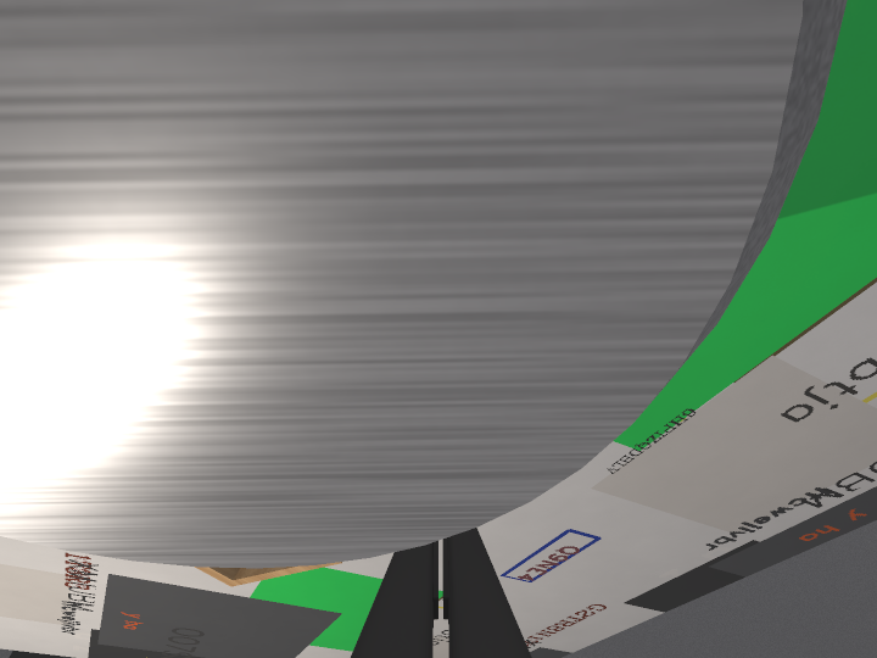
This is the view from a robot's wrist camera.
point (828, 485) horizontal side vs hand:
right
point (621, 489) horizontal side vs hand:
right
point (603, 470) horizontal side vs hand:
right
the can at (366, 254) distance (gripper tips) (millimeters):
116
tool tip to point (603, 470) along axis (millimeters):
75
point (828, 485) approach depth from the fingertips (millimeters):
76
